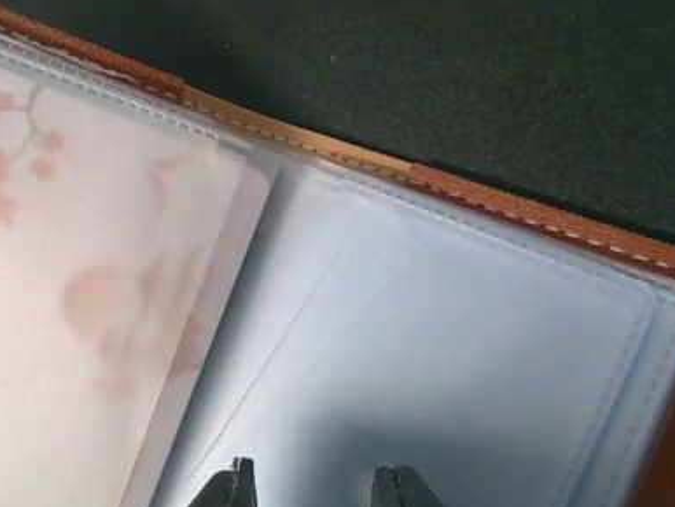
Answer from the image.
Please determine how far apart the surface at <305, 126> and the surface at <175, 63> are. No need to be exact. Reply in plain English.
About 3 centimeters apart.
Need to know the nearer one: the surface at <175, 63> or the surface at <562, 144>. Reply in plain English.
The surface at <562, 144> is nearer the lens.
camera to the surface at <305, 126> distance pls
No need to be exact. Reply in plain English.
About 12 centimeters from the camera.
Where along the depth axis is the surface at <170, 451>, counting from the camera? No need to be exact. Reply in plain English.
Estimated at 11 centimeters.
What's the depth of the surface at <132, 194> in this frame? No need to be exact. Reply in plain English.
About 11 centimeters from the camera.
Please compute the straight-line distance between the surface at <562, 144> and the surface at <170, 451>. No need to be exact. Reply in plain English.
Around 8 centimeters, point to point.
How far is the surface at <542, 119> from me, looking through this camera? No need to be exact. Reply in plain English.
Depth: 10 centimeters.
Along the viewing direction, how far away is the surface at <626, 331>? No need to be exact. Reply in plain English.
I'd estimate 9 centimeters.
